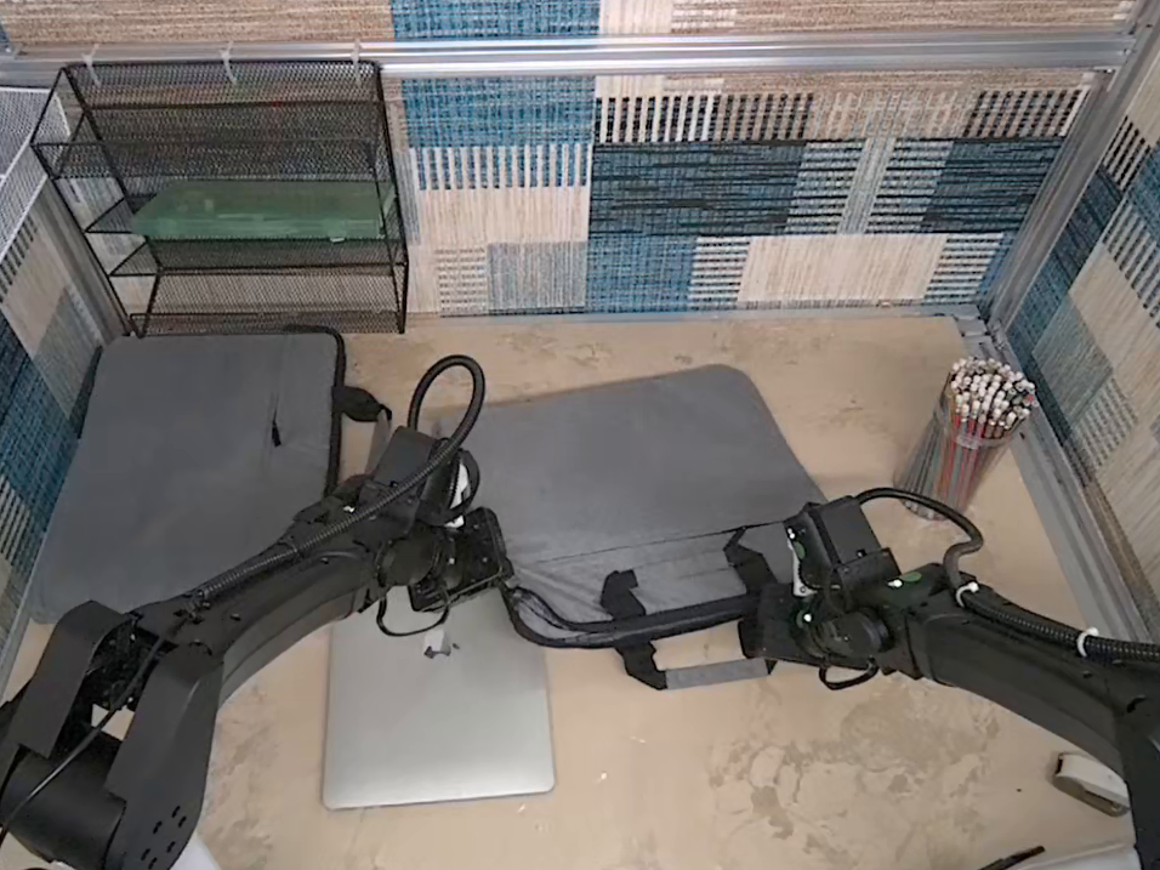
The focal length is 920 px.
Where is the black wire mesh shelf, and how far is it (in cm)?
(216, 200), 99.7 cm
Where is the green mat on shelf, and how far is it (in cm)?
(175, 208), 100.7 cm
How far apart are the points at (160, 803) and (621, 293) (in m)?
0.92
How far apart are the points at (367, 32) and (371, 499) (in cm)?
51.3
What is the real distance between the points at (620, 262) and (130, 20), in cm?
62.7
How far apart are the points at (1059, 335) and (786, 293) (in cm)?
33.6
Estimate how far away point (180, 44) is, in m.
0.95
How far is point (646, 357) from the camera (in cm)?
119.0
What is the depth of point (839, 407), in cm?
113.6
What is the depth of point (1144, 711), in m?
0.47
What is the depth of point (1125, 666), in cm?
51.5
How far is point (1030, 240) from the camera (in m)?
1.16
